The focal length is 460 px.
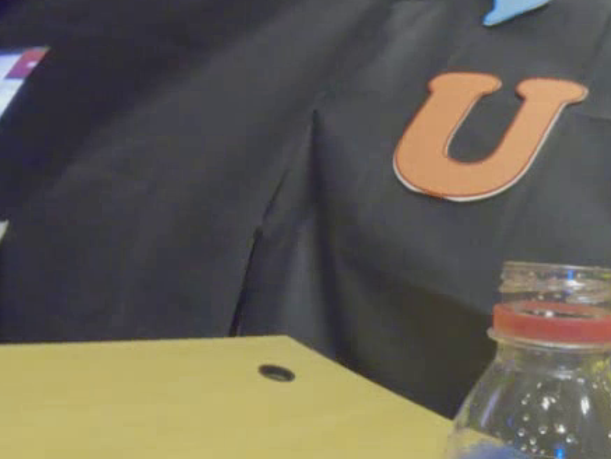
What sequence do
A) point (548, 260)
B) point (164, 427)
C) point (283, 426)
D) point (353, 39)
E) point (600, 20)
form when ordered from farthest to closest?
point (353, 39), point (600, 20), point (548, 260), point (283, 426), point (164, 427)

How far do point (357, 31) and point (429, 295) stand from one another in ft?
3.07

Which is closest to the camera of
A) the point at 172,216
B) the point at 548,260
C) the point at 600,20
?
the point at 548,260

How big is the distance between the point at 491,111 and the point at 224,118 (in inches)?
24.62

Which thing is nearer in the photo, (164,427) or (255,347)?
(164,427)

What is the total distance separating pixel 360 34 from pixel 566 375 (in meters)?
1.33

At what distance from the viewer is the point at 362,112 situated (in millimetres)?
1077

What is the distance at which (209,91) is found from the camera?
1038 millimetres

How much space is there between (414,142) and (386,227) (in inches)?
8.53

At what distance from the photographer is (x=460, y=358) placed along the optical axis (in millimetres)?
646

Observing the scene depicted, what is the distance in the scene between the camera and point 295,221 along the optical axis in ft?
3.65

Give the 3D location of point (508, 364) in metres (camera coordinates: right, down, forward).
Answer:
(0.047, 0.036, 0.094)

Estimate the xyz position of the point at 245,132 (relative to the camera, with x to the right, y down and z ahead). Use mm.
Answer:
(-175, -275, 1122)

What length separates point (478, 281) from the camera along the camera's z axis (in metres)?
0.65

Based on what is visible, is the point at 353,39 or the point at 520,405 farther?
the point at 353,39

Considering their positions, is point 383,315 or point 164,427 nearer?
point 164,427

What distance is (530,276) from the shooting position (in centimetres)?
9.6

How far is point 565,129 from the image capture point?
65.1 centimetres

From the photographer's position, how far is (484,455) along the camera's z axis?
84 millimetres

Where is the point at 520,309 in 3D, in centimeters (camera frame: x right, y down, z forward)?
(5.0, 2.1, 9.4)

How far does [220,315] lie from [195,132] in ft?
1.69

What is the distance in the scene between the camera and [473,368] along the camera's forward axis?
623 mm

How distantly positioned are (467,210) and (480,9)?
0.69 metres
